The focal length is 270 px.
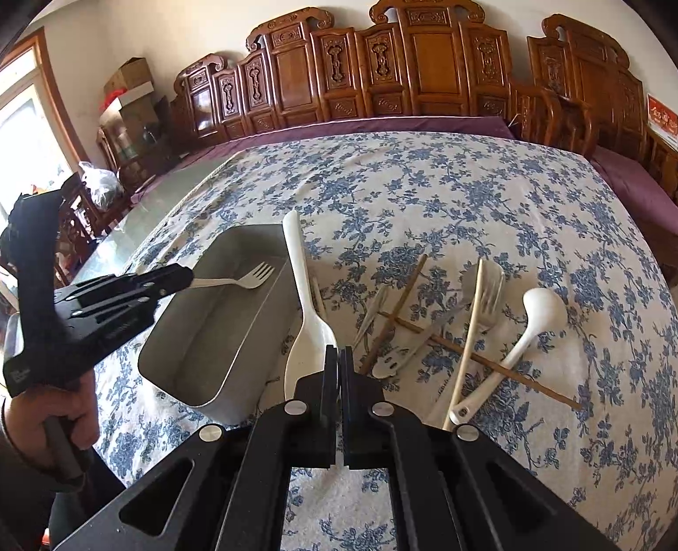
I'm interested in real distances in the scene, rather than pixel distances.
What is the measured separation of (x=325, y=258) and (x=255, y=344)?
0.473 feet

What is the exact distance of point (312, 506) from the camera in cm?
14.3

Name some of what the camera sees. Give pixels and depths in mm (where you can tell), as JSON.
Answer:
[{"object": "pale chopstick", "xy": [468, 344], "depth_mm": 195}, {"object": "white ladle", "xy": [537, 317], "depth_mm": 185}, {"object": "blue-flowered tablecloth", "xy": [427, 189], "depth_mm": 380}, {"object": "metal fork", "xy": [489, 294], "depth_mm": 224}, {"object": "white rice paddle", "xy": [302, 299]}, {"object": "tray", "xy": [217, 343], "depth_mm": 263}]

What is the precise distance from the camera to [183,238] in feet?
1.448

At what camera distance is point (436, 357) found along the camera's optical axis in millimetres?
209

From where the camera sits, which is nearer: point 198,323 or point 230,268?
point 198,323

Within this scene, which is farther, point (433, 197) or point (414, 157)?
point (414, 157)

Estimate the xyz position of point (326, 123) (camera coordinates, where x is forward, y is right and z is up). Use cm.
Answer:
(115.4, -5.8, 72.9)

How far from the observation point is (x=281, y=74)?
111.5cm

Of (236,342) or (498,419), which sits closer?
(498,419)

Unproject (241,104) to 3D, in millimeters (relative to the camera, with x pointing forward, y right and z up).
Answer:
(1285, -564, 1011)

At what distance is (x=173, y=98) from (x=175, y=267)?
2.043m

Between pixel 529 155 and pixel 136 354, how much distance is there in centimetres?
76.4

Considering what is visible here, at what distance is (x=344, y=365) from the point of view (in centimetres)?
10.4

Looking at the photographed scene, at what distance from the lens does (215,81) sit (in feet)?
4.045

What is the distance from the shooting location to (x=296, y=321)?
0.870ft

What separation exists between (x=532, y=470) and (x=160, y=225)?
74.4 centimetres

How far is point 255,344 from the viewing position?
0.677 feet
